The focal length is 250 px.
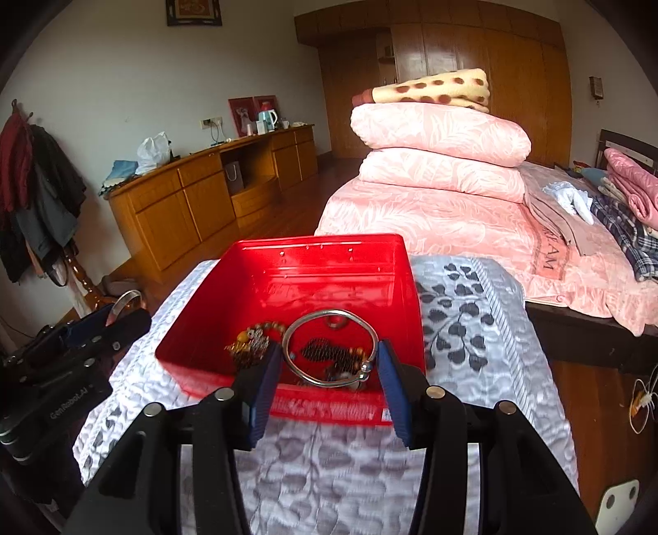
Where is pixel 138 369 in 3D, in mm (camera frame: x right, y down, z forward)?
(-266, 124, 264)

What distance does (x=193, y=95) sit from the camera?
1559 millimetres

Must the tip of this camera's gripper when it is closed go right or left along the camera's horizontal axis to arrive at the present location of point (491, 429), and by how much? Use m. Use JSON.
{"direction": "right", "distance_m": 0.049}

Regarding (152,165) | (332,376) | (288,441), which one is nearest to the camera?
(288,441)

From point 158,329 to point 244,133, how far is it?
101.55 inches

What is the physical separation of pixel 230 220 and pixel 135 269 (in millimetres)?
870

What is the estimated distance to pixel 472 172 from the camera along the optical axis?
70.8cm

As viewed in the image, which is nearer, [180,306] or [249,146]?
[180,306]

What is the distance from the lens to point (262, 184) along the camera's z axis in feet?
6.53

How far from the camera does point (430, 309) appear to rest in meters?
0.30

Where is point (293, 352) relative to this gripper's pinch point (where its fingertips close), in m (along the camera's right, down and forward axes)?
(-0.041, 0.044, 0.147)

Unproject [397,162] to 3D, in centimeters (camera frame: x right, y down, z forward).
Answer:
(24.5, -42.0, 81.0)

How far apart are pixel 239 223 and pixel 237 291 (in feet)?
5.63

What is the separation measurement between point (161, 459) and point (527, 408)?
285mm

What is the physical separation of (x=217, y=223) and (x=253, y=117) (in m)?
1.47

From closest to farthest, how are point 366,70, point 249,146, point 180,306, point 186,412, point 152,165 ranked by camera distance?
1. point 186,412
2. point 180,306
3. point 152,165
4. point 249,146
5. point 366,70

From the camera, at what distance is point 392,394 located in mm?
86

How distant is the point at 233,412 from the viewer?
0.225 ft

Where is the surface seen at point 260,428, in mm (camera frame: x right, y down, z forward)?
(-23, 48, 70)

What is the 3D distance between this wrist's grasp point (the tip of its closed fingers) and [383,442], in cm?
12.6

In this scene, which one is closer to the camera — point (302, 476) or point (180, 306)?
point (302, 476)

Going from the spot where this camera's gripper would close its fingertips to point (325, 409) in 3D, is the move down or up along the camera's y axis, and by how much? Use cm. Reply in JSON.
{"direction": "down", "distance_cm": 6.6}

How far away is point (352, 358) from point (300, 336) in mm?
75

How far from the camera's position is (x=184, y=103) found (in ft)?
4.98

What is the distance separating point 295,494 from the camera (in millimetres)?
151

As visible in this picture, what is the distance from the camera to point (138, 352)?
0.942 ft

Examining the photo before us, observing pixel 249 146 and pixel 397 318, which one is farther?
pixel 249 146
